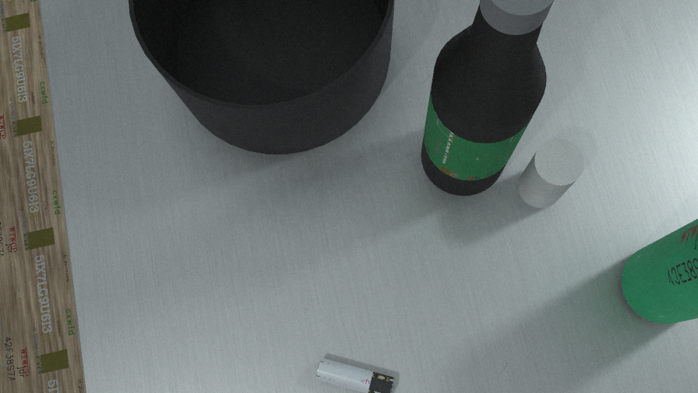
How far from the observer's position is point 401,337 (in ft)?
1.606

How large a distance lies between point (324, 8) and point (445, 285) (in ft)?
0.746

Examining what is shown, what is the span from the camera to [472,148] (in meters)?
0.412

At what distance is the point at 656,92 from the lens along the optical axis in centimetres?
52.5

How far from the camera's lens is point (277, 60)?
541mm

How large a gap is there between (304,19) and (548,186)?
0.225 m

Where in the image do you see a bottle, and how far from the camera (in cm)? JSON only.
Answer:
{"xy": [484, 95], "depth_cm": 35.9}

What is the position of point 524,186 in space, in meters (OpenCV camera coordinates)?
(0.120, -0.007, 0.492)

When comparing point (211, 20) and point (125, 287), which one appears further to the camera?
point (211, 20)

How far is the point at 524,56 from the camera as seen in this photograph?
0.334 meters

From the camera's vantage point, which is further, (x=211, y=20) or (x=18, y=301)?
(x=18, y=301)

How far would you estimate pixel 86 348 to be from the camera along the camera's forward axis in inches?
19.59

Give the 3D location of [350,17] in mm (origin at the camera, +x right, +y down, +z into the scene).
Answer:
(1, -136, 547)

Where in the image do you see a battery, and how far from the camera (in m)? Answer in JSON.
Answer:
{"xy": [354, 377], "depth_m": 0.470}

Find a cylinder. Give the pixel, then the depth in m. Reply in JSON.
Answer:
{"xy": [551, 172], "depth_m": 0.453}

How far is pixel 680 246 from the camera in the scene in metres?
0.392

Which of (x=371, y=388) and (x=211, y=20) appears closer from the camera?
(x=371, y=388)

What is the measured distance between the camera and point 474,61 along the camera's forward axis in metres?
0.347

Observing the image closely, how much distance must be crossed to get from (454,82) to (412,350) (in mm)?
201
